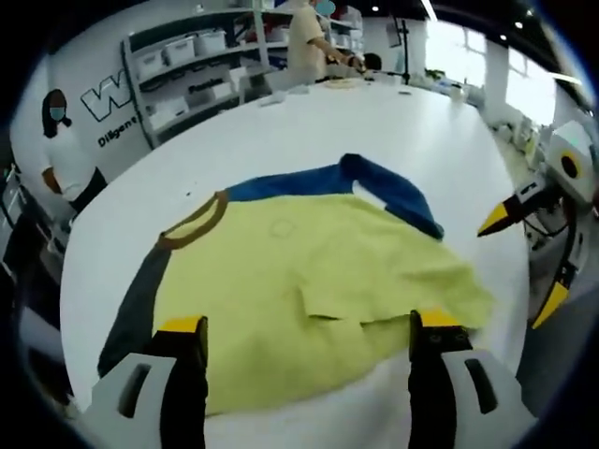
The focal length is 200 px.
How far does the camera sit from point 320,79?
1246 millimetres

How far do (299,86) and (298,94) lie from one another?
0.182 feet

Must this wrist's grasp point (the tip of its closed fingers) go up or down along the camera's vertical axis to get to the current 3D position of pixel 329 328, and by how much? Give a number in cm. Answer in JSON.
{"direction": "down", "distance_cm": 4.3}

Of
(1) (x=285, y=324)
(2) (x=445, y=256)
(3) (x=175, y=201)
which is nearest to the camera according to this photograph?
(1) (x=285, y=324)

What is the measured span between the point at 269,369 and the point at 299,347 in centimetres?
3.4

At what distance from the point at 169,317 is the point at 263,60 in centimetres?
259.1

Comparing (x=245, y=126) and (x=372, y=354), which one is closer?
(x=372, y=354)

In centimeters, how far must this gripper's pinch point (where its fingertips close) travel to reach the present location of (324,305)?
6.2

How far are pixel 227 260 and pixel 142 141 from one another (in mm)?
2428

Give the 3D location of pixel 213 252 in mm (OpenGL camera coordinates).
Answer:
(-113, -35, -231)

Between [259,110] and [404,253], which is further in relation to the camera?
[259,110]

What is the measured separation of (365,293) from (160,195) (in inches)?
17.21

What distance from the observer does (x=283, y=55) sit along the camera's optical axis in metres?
2.261

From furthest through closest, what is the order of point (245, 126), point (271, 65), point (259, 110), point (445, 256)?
point (271, 65) → point (259, 110) → point (245, 126) → point (445, 256)

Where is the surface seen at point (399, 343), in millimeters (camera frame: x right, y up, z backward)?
(85, -107, -140)

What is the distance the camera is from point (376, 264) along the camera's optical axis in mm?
200

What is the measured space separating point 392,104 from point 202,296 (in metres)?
0.915

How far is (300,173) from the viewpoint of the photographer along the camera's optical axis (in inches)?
12.40

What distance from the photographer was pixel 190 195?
33.5 centimetres

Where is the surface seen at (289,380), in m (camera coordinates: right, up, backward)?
(-0.012, -0.131, -0.130)

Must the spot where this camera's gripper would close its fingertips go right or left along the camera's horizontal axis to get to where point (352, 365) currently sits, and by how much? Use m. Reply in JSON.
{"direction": "right", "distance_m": 0.044}

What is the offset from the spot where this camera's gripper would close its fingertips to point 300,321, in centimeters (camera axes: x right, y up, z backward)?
(0.0, -3.8, -4.3)

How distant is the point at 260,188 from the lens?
308 millimetres

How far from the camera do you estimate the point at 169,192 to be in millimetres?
361

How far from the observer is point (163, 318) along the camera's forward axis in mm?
168

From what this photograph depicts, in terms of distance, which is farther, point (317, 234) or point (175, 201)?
point (175, 201)

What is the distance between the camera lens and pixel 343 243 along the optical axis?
0.734 feet
